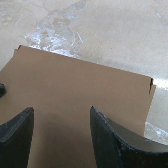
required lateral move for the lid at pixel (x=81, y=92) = right
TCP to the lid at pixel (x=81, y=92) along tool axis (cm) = 3.4
